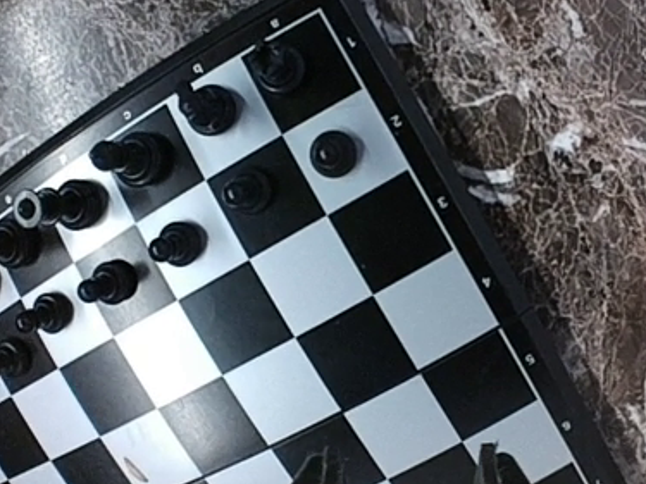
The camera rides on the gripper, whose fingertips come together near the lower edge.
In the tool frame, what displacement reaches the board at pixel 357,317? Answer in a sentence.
Shift 18 mm to the left, 42 mm down and 98 mm forward.
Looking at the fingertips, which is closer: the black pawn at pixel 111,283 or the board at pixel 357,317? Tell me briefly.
the board
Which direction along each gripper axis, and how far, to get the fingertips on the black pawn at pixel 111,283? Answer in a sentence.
The gripper should go 106 mm to the left, 27 mm down and 92 mm forward.
